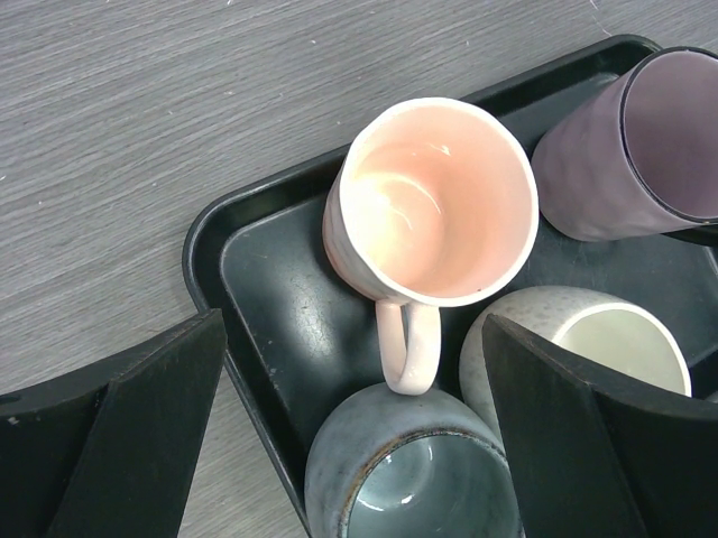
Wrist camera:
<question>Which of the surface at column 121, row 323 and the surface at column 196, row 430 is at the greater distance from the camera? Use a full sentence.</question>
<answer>Depth comparison of the surface at column 121, row 323 and the surface at column 196, row 430: the farther is the surface at column 121, row 323.</answer>
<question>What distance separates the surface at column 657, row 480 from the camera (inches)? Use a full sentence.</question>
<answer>The distance from the camera to the surface at column 657, row 480 comes out to 2.5 inches.</answer>
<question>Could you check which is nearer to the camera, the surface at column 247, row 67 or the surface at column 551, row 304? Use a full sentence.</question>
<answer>Checking the surface at column 247, row 67 against the surface at column 551, row 304, the one with less depth is the surface at column 551, row 304.</answer>
